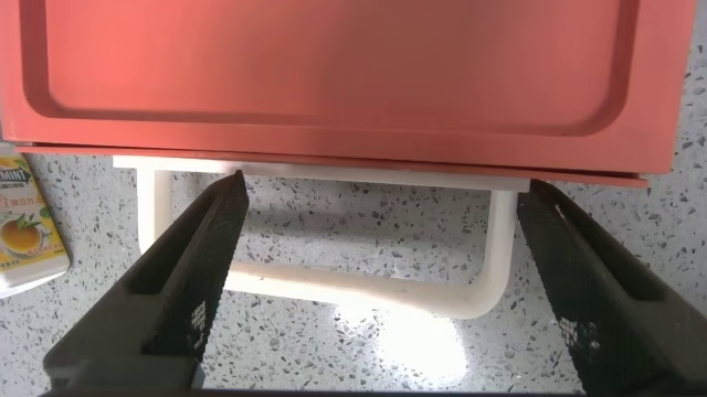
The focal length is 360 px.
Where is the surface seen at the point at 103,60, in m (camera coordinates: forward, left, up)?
(0.107, 0.075, 0.043)

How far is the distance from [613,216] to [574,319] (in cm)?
9.4

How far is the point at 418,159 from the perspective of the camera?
88 millimetres

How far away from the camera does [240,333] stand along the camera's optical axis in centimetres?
19.7

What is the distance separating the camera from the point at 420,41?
9.5 centimetres

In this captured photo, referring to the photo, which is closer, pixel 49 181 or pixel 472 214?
pixel 472 214

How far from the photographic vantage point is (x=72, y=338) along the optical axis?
0.204 ft

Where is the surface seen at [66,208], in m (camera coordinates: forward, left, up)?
(0.205, 0.164, -0.004)

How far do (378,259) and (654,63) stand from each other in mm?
126

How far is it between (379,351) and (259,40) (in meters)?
0.15

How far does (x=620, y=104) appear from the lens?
0.08 metres

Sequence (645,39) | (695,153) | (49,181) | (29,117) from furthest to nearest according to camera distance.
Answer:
(49,181), (695,153), (29,117), (645,39)

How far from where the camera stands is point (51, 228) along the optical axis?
0.19 m

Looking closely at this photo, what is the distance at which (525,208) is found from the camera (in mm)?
111

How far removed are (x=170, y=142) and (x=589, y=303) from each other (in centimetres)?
11.2

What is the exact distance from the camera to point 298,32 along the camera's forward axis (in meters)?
0.10

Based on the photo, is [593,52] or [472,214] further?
[472,214]

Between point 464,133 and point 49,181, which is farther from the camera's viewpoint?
point 49,181

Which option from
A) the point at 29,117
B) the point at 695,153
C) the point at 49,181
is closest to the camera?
the point at 29,117

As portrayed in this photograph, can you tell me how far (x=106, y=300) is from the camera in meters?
0.07

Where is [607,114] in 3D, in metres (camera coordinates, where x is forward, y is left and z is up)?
(0.084, -0.060, 0.021)

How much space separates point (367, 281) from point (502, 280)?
0.05 metres

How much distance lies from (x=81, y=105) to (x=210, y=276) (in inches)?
2.78
